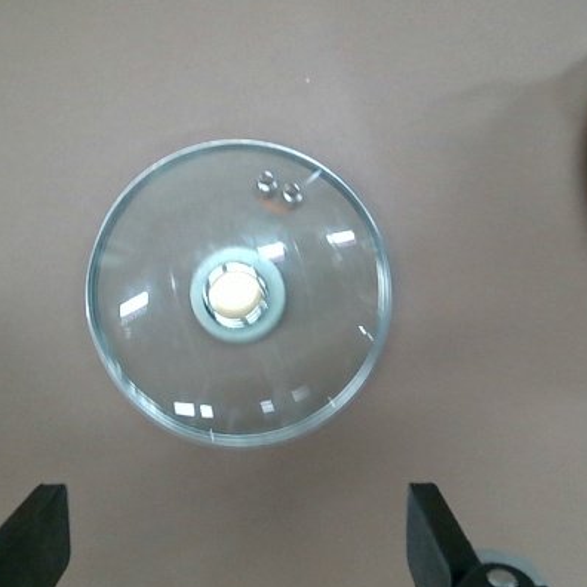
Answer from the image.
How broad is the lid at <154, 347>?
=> The real-world width of the lid at <154, 347> is close to 9.4 inches.
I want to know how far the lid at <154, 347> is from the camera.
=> The lid at <154, 347> has a depth from the camera of 17.8 inches.
